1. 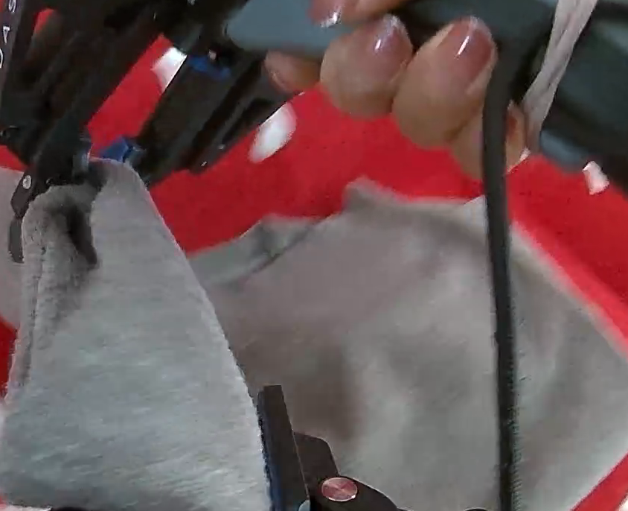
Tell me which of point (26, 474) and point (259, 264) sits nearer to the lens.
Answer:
It's point (26, 474).
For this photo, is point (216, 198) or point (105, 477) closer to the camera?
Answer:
Closer: point (105, 477)
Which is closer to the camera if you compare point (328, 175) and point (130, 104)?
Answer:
That's point (130, 104).
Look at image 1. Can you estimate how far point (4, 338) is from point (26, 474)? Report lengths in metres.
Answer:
About 0.321 meters.
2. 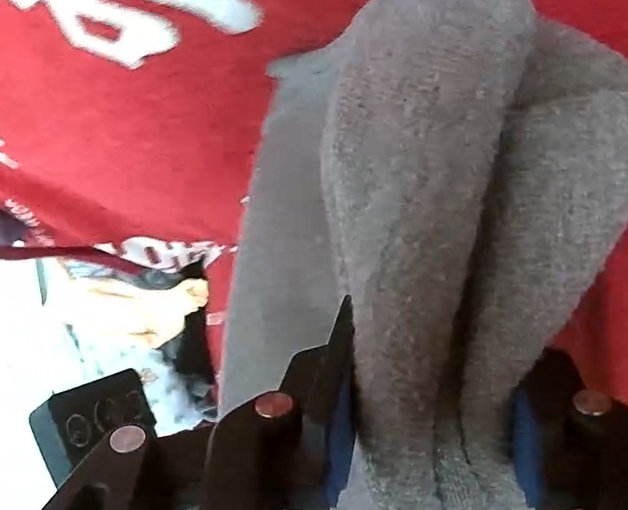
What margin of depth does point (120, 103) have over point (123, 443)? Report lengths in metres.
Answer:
by 0.233 meters
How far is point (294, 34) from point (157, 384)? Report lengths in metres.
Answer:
About 1.158 meters apart.
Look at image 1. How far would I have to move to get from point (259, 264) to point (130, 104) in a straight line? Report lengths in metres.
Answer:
About 0.147 meters.
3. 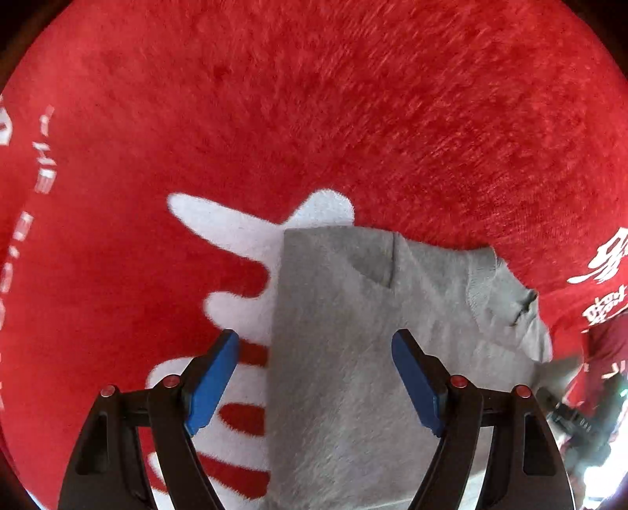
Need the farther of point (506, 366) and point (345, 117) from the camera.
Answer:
Point (506, 366).
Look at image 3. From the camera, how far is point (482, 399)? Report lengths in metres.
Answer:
It's about 0.058 meters away.
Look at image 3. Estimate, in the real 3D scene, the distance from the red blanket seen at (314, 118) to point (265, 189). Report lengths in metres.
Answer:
My estimate is 0.054 meters.
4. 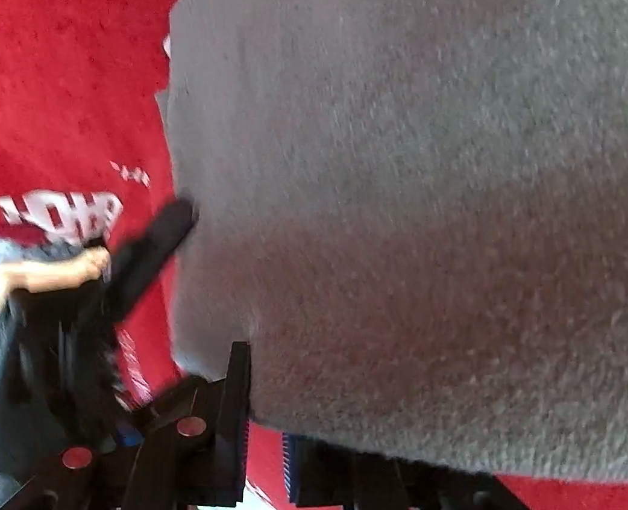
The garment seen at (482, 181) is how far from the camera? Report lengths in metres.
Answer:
The garment seen at (482, 181) sits about 0.084 meters away.
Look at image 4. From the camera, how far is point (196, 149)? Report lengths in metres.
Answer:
Close to 0.211 meters.
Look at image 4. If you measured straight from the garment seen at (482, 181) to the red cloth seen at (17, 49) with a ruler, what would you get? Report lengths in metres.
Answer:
Best guess: 0.369 meters.
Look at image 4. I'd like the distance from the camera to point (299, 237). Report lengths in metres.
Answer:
It's about 0.137 meters away.
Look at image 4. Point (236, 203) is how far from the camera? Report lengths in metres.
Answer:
Somewhere near 0.173 meters.
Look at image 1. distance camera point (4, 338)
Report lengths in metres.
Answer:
Somewhere near 0.303 meters.
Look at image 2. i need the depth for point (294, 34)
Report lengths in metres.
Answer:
Maybe 0.220 meters.
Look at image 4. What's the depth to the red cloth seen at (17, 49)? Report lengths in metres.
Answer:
0.216 meters, roughly.
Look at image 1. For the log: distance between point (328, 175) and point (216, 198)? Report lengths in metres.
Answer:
Just about 0.100 meters.
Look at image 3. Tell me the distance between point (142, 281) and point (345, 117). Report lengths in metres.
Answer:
That's roughly 0.149 meters.
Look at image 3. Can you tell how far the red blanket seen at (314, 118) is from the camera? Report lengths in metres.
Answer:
About 0.108 meters.
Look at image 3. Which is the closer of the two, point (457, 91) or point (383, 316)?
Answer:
Going with point (457, 91).
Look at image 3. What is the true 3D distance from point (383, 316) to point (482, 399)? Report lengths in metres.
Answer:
It comes to 0.091 meters.
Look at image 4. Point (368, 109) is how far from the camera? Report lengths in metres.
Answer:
About 0.109 meters from the camera.
